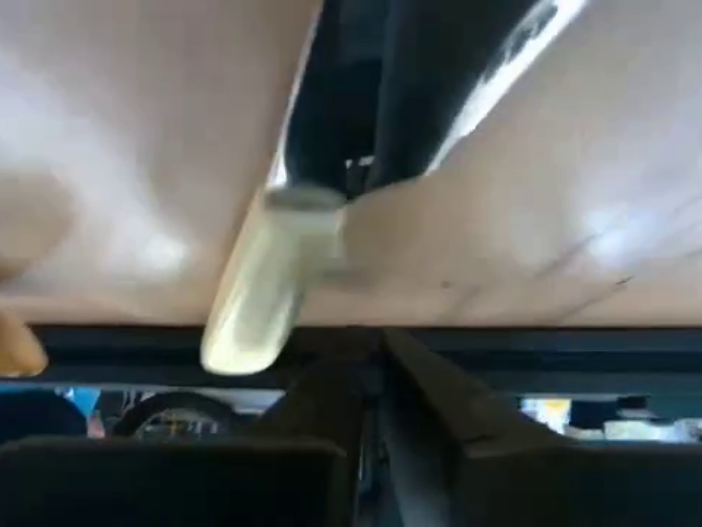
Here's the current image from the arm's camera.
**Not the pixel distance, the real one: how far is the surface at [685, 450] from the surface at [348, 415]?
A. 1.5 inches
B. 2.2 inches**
A.

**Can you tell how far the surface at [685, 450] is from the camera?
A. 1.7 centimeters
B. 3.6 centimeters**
B.

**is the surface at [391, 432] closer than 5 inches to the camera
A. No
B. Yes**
B.

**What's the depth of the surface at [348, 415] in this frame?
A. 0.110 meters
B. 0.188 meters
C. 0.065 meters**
C.

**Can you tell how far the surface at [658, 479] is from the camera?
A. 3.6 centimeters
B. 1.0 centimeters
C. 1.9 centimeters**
A.

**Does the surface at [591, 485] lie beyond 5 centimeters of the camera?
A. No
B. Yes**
A.

